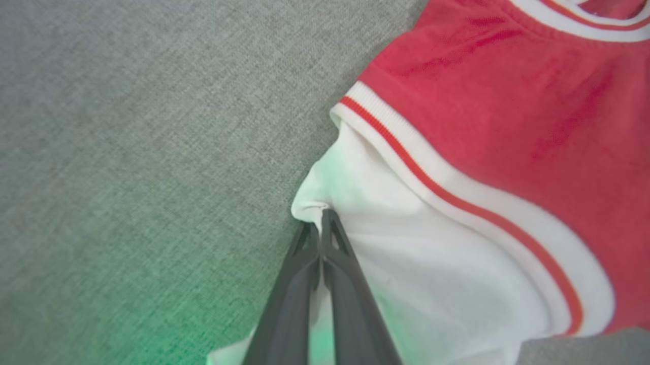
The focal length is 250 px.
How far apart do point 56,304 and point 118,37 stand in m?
0.102

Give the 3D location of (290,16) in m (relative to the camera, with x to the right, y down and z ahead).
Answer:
(-0.014, -0.070, 0.109)

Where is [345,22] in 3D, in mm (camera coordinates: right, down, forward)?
(10, -71, 113)

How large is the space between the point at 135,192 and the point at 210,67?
5.6cm

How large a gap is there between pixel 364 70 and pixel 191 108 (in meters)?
0.075

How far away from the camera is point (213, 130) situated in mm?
97

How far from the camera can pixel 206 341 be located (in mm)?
90

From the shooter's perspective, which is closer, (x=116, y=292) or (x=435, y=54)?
(x=116, y=292)

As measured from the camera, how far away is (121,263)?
87mm

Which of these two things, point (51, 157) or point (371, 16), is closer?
point (51, 157)

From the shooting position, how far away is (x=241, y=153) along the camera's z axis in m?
0.098

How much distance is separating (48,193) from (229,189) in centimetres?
6.4

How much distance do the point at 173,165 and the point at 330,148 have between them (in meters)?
0.061

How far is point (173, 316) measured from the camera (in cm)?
8.8

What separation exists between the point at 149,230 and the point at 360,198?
80 mm

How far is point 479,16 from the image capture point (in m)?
0.120

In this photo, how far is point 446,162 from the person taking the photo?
109 mm

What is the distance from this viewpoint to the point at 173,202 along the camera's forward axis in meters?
0.092

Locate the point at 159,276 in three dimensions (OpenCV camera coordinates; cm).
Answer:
(-5.9, 3.6, 8.8)

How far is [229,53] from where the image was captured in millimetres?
102
